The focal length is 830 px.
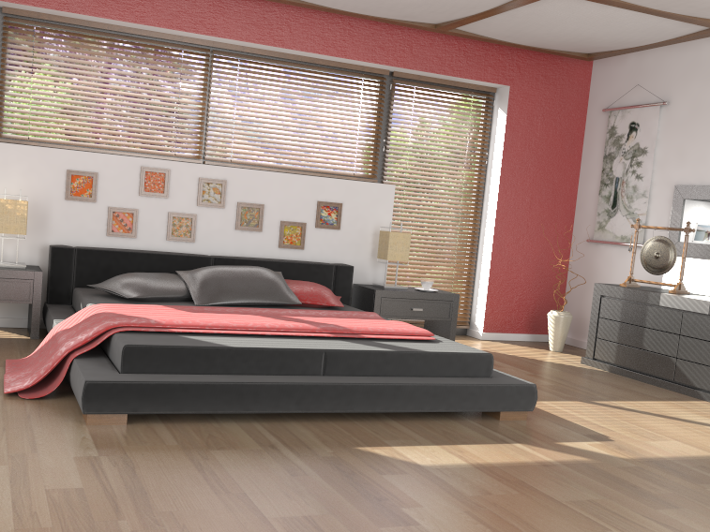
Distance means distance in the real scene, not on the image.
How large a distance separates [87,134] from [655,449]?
13.6 ft

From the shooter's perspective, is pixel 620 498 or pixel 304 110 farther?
pixel 304 110

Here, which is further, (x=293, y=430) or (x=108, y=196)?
(x=108, y=196)

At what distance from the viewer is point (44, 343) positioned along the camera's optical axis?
4.27 m

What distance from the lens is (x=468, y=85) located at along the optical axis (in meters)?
6.93

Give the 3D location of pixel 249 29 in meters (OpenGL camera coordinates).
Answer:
(-0.75, 1.69, -5.97)

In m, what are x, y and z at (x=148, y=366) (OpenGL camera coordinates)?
(-0.88, -0.43, -3.49)

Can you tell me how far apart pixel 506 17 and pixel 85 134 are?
2994mm

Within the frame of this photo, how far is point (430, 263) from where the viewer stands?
697 centimetres

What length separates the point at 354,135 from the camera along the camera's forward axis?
664 cm

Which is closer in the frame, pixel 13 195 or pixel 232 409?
pixel 232 409

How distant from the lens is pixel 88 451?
2.94 m

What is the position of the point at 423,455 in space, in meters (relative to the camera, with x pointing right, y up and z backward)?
(0.27, -0.76, -3.34)

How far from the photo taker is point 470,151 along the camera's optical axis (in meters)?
7.09

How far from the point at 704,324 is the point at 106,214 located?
3926mm

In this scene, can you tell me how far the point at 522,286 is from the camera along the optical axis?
715cm

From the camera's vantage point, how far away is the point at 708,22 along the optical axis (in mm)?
5474

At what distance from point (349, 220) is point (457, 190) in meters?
1.15

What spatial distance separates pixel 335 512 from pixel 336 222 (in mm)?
3849

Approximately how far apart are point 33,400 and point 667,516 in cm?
260

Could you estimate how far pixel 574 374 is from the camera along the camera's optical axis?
5.72 metres

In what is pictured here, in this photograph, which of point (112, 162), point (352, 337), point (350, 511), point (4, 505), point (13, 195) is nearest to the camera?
point (4, 505)

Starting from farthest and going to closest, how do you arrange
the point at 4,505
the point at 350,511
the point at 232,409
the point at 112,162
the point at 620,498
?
1. the point at 112,162
2. the point at 232,409
3. the point at 620,498
4. the point at 350,511
5. the point at 4,505
